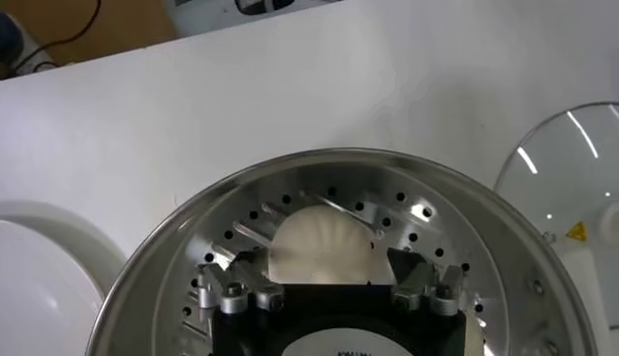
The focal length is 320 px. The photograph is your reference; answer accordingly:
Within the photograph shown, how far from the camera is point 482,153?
1.320ft

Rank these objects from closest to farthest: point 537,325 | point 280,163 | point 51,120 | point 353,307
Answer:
point 353,307 → point 280,163 → point 537,325 → point 51,120

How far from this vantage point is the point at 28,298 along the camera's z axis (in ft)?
1.23

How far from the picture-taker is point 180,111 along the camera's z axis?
0.38m

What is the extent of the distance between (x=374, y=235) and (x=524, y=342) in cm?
13.5

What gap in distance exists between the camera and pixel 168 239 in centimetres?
19.3

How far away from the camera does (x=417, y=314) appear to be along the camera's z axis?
143mm

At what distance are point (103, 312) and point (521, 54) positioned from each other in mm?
499

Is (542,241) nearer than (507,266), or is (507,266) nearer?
(542,241)

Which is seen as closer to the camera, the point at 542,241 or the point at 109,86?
the point at 542,241

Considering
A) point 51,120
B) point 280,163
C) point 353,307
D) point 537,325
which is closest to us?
point 353,307

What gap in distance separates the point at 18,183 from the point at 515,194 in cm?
60.5

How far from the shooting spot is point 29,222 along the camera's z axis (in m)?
0.38

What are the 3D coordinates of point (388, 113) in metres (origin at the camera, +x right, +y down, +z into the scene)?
(0.093, -0.084, 0.396)

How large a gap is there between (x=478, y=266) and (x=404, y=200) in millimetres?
78

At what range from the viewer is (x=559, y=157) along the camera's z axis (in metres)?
0.41

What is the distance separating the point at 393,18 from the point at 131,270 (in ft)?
1.26

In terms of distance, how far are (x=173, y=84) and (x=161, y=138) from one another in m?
0.07

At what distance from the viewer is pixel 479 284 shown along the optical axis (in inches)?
9.99

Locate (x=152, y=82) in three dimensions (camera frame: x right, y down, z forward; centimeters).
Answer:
(-19.2, -11.8, 38.0)

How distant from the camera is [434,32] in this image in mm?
395

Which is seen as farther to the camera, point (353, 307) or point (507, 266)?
point (507, 266)

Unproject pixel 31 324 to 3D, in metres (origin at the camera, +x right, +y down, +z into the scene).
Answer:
(-0.334, 0.169, 0.378)
